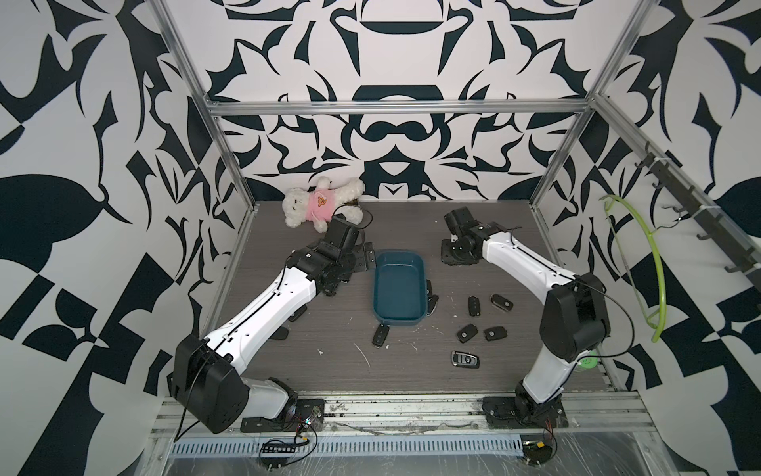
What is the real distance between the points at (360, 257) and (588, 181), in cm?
78.6
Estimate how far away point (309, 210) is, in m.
1.102
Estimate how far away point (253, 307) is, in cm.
47.2
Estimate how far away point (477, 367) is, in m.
0.821
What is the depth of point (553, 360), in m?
0.546
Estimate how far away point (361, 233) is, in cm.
63.8
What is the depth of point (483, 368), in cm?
83.6
